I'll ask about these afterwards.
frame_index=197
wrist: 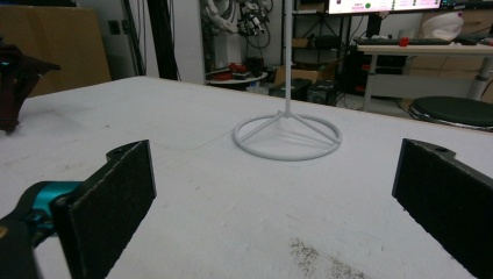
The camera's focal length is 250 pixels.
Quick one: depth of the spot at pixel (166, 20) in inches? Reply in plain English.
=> The distance between the lens and the spot at pixel (166, 20) is 54.2 in.
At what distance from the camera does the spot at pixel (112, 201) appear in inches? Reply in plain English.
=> The depth at the spot at pixel (112, 201) is 2.6 in.
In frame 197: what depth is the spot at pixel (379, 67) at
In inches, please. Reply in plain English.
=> The distance from the camera to the spot at pixel (379, 67) comes out to 92.9 in.
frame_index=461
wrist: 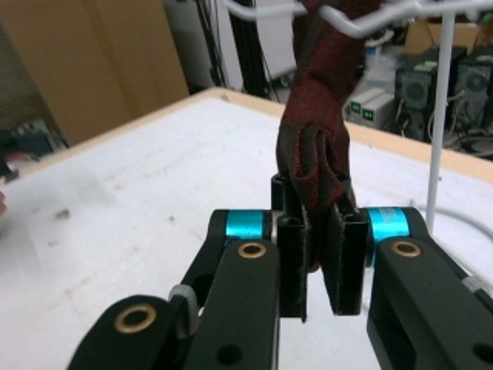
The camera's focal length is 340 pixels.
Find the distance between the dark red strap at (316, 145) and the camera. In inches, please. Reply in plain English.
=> Measured from the camera, the dark red strap at (316, 145) is 3.8 in away.
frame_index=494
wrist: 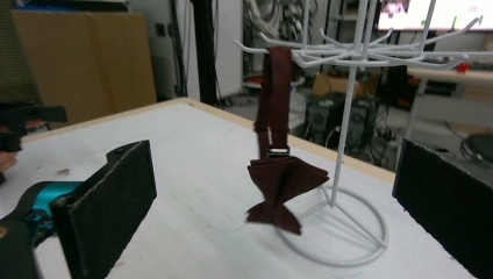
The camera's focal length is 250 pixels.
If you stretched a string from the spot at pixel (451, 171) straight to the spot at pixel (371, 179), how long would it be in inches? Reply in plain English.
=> From the spot at pixel (451, 171) to the spot at pixel (371, 179) it is 13.9 in.
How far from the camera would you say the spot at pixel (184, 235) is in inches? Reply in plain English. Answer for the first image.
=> Measured from the camera, the spot at pixel (184, 235) is 7.0 in away.
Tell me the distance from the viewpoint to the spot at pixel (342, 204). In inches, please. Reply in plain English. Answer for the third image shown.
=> From the lens, the spot at pixel (342, 204) is about 13.5 in away.
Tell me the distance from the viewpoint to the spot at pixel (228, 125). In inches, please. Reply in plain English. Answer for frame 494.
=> Measured from the camera, the spot at pixel (228, 125) is 23.0 in away.
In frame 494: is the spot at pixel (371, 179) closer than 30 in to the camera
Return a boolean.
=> true
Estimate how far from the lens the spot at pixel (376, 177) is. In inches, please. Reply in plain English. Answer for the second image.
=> The distance between the lens and the spot at pixel (376, 177) is 14.4 in.
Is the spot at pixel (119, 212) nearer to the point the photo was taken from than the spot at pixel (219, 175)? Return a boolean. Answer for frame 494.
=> true
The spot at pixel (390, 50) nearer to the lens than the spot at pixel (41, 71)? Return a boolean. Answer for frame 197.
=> false
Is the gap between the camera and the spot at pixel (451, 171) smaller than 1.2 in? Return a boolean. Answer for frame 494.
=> false
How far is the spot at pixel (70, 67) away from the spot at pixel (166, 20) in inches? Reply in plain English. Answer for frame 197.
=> Measured point to point, the spot at pixel (70, 67) and the spot at pixel (166, 20) are 35.7 in apart.
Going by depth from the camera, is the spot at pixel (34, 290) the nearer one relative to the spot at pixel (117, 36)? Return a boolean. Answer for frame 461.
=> true
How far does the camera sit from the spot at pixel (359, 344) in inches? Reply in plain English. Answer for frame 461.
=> The camera sees the spot at pixel (359, 344) at a depth of 8.8 in.
